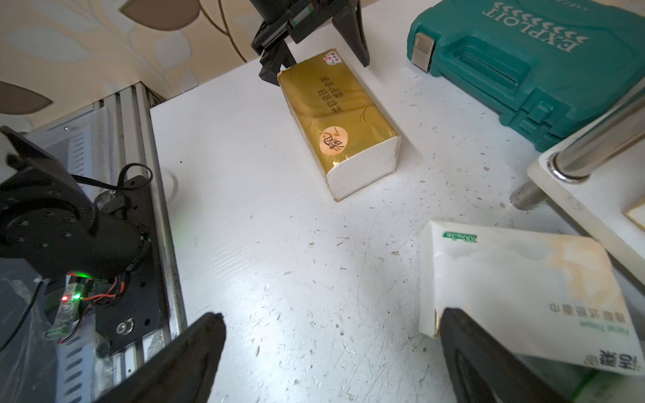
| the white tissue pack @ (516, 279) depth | 6.9 in |
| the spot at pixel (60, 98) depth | 15.3 in |
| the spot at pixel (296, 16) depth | 8.6 in |
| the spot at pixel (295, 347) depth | 8.8 in |
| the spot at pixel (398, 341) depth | 8.5 in |
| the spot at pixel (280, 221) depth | 11.0 in |
